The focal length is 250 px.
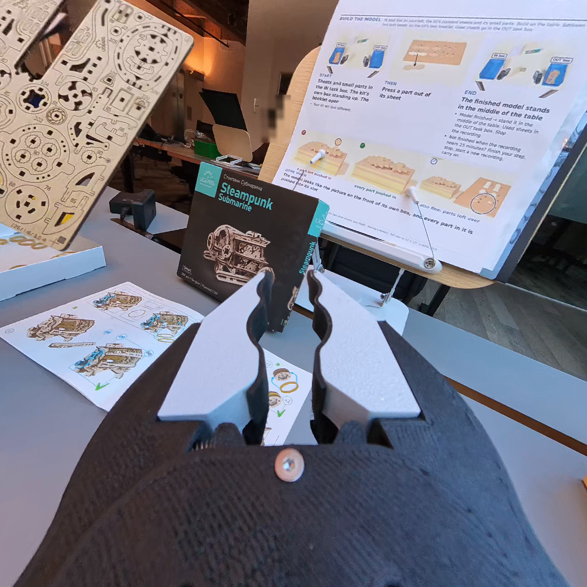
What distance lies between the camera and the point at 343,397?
2.66 inches

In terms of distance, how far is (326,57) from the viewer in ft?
1.051

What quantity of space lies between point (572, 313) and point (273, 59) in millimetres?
5572

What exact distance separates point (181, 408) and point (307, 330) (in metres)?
0.294

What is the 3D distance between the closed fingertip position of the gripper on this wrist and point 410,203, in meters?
0.218

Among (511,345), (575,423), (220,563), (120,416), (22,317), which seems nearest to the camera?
(220,563)

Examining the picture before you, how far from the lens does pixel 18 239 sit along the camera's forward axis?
1.304 feet

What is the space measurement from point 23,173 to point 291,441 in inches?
11.01

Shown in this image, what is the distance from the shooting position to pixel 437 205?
28.1 centimetres

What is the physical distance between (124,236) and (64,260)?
0.177 m

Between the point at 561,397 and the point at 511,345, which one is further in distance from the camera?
the point at 511,345

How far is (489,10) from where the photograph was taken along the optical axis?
0.253m

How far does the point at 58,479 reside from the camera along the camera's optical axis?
0.540 feet

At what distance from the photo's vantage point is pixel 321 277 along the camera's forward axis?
0.124 m

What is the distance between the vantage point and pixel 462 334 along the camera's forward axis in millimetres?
430

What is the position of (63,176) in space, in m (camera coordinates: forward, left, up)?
(0.166, 0.154, 0.078)

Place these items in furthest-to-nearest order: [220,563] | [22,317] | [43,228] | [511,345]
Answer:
[511,345], [22,317], [43,228], [220,563]

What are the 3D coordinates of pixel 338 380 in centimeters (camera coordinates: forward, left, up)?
(7.2, -1.3, -2.5)

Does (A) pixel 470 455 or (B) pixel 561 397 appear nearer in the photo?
(A) pixel 470 455

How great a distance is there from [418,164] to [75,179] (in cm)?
32.4

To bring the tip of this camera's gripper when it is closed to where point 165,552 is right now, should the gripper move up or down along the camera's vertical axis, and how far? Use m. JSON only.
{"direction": "down", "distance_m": 0.055}

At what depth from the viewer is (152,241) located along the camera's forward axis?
1.618 feet

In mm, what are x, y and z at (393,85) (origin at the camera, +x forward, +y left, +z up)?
(291, -118, 245)

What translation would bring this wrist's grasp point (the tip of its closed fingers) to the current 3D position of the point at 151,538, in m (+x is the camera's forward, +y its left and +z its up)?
(-0.112, 0.022, -0.054)

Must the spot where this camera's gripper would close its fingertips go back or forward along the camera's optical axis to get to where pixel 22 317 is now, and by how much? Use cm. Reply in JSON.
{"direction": "forward", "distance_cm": 11.8}

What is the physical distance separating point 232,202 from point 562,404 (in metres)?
0.515

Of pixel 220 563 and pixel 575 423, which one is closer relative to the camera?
pixel 220 563
